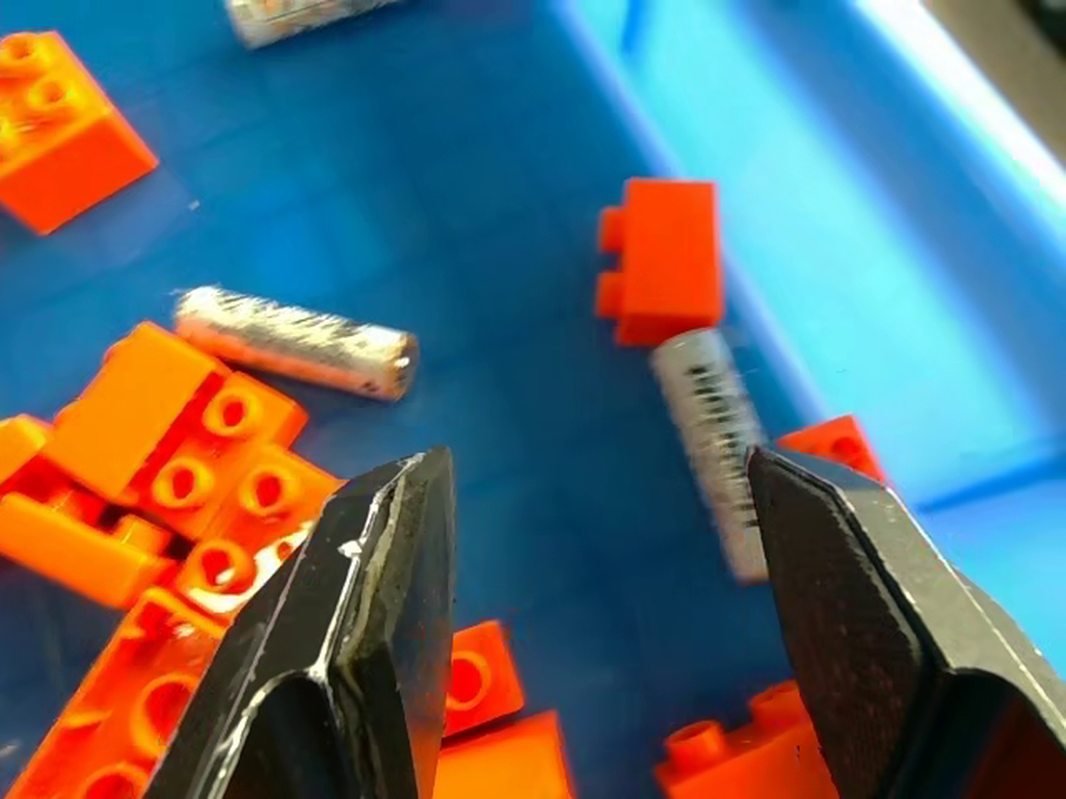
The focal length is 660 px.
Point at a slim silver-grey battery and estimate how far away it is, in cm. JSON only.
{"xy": [254, 332], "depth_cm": 12.8}
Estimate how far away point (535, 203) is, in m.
0.15
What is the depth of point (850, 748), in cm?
7.1
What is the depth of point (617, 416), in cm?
13.3
